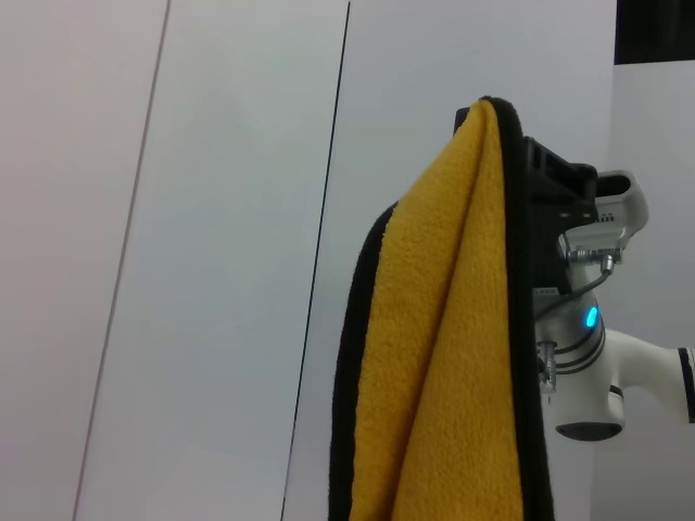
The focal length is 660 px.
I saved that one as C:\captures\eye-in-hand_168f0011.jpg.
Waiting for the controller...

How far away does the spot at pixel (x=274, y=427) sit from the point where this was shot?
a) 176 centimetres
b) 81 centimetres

b

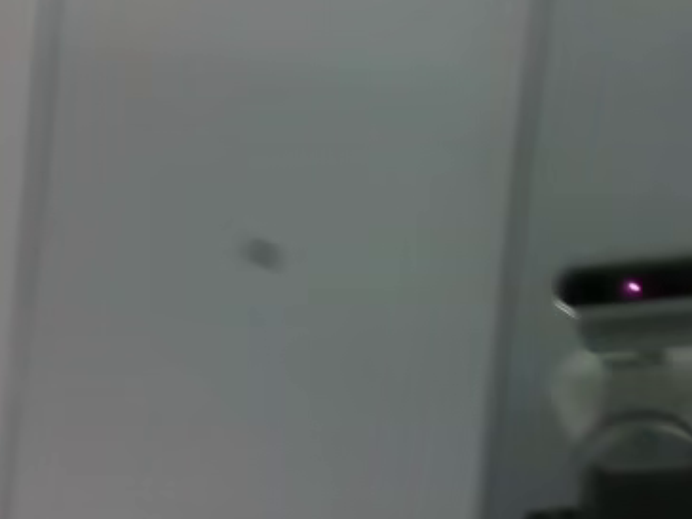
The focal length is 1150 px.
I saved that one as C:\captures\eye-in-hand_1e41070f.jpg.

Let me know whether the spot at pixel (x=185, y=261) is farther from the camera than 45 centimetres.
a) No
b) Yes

b

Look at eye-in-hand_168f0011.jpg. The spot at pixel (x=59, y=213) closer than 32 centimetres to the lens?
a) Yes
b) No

b

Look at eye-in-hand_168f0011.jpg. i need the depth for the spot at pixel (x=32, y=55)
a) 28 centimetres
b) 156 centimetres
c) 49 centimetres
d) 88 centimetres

c

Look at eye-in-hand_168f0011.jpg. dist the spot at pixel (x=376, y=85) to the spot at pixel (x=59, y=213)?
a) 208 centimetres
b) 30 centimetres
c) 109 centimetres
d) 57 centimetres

d

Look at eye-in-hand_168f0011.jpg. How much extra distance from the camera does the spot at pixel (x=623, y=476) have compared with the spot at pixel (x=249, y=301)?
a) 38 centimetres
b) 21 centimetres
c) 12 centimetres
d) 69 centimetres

a

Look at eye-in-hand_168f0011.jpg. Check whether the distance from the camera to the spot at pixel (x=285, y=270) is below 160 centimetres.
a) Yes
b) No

a

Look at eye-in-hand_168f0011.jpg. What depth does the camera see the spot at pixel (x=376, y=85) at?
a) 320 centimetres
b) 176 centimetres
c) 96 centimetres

c

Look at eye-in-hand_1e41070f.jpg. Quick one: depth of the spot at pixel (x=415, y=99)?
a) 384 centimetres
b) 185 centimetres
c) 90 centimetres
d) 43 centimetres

c

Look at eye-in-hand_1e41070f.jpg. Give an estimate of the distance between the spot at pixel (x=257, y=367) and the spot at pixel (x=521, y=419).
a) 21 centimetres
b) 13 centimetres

a

